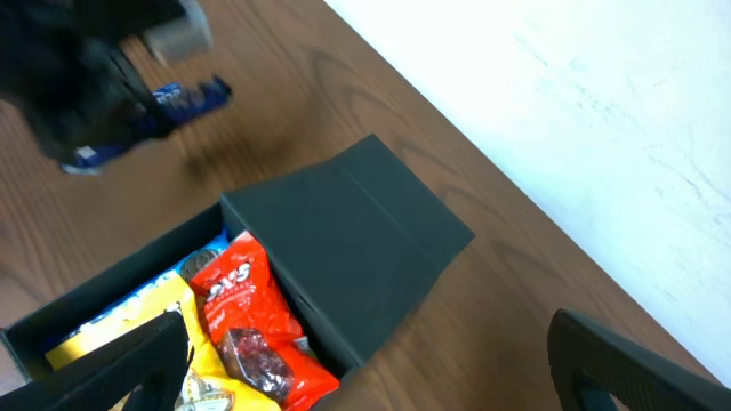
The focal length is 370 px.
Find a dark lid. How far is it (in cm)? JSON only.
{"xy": [361, 235], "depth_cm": 41.0}
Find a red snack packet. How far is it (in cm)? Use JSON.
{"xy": [255, 330], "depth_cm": 31.3}
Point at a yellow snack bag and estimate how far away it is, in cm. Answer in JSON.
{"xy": [211, 393], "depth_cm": 27.8}
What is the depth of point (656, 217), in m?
0.464
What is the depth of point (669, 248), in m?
0.472
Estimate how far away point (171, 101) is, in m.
0.311
